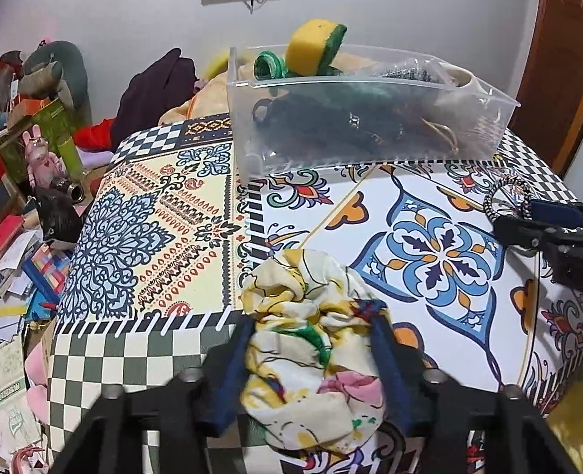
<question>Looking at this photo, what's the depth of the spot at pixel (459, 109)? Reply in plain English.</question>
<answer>The camera is 177 mm from the spot at pixel (459, 109).</answer>
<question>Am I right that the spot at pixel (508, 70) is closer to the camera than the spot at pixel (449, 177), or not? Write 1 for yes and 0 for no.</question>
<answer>0</answer>
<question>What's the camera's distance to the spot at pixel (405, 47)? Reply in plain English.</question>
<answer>I'd say 1334 mm.</answer>
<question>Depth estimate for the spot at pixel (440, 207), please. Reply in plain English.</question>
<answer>Roughly 179 mm.</answer>
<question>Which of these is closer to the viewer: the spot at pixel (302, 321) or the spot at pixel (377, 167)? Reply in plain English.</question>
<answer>The spot at pixel (302, 321) is closer.</answer>
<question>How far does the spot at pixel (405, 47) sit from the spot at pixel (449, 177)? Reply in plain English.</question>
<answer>approx 1695 mm</answer>
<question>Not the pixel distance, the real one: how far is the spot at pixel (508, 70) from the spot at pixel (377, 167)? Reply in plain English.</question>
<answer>I'd say 2402 mm.</answer>
